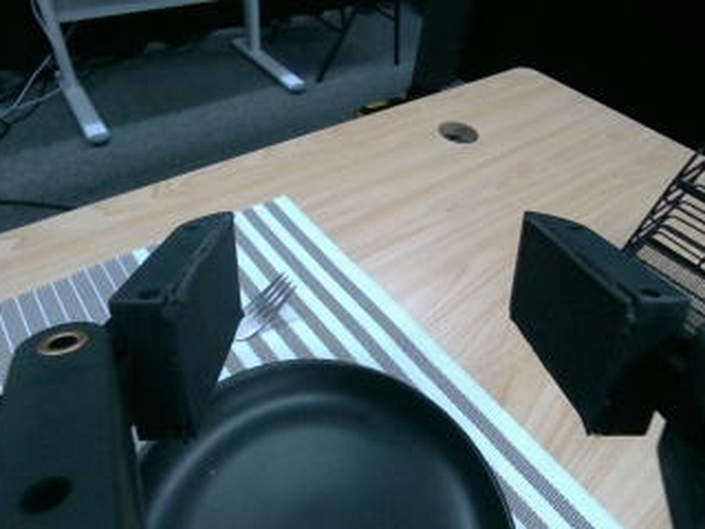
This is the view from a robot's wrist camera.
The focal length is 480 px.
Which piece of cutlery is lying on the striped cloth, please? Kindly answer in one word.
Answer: Fork
What's the 3D distance point (384, 300) to the plate at (324, 452)?
Answer: Roughly 13.7 cm.
Tell me how far into the scene the plate at (324, 452) sits, measured from the camera.
Answer: It's about 28.9 cm away.
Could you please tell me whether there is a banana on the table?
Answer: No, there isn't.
Along the viewing direction, how far away is the fork at (263, 305)?
Answer: I'd say 37.3 cm.
between point (194, 281) and point (93, 142) which is further from camera
Answer: The more distant is point (93, 142).
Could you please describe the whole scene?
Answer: A wooden table holds a striped placemat with a round black plate and a fork on it, and part of a black wire rack is visible at the right edge. Two dark gripper fingers reach in from the left and right. Behind the table are a dark carpeted floor and the pale legs of other furniture.
